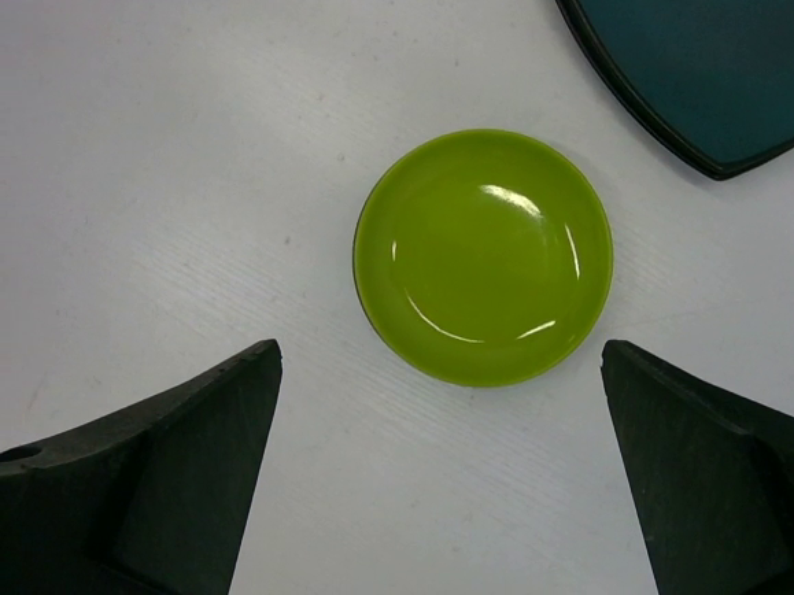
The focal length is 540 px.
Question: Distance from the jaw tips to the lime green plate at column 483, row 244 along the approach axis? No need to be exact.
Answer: 15 centimeters.

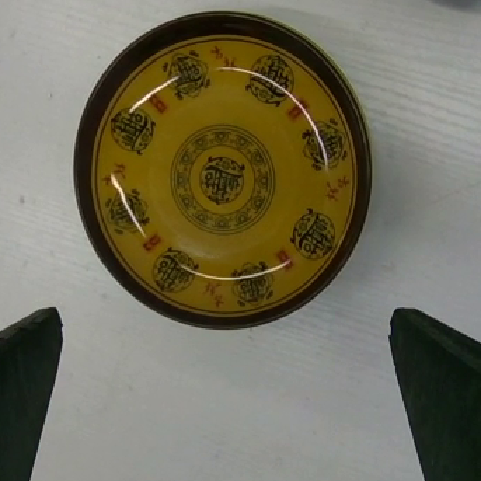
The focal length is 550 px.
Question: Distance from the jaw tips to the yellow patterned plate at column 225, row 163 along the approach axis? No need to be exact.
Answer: 12 centimeters.

